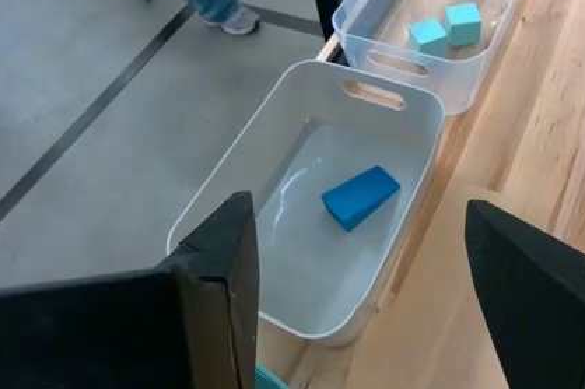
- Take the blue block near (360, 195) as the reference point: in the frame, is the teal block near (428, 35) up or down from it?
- Up
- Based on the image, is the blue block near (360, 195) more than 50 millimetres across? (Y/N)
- N
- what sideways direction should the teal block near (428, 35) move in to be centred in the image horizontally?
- Left
